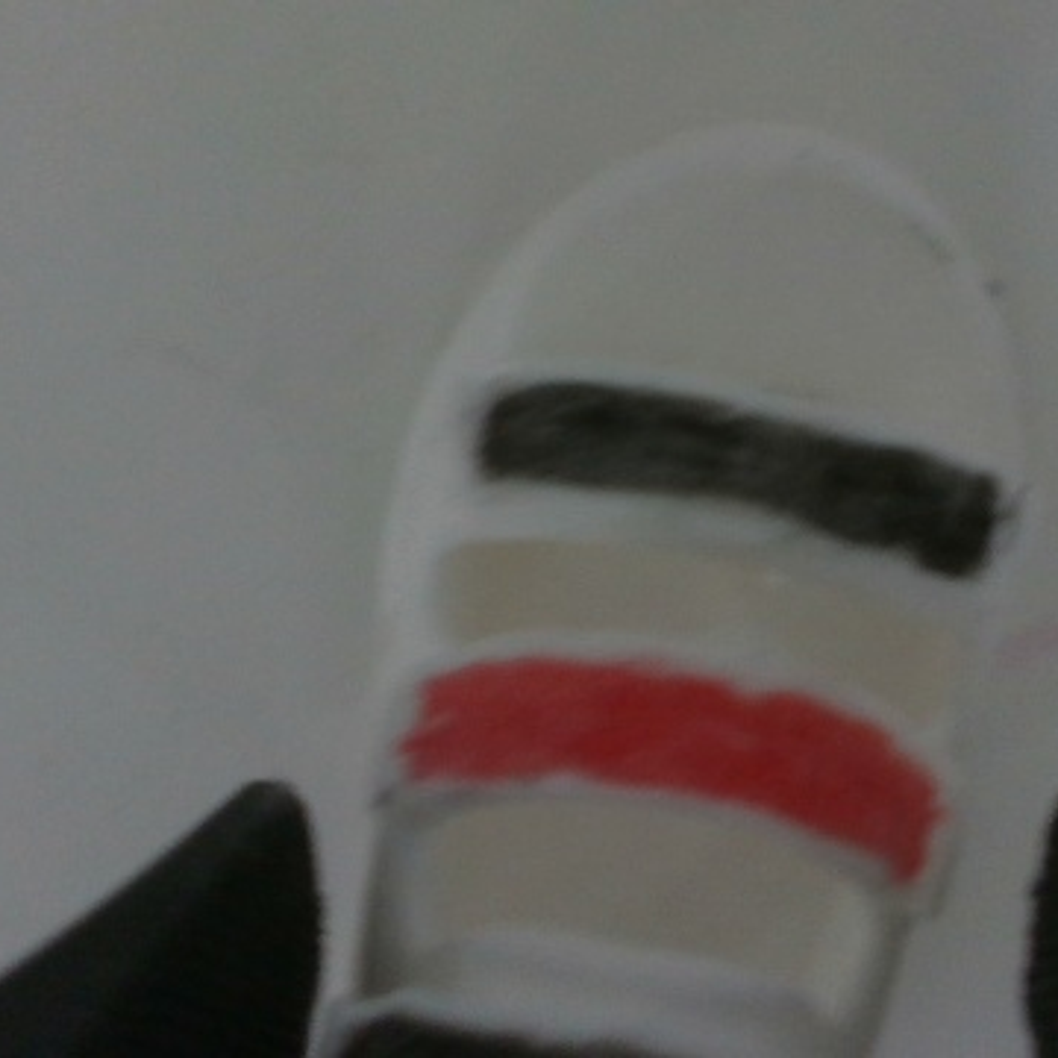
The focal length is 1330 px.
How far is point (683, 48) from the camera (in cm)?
14.2
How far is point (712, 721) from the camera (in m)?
0.107
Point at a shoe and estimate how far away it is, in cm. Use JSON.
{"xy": [692, 592], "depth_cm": 11.2}
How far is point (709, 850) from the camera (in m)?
0.107
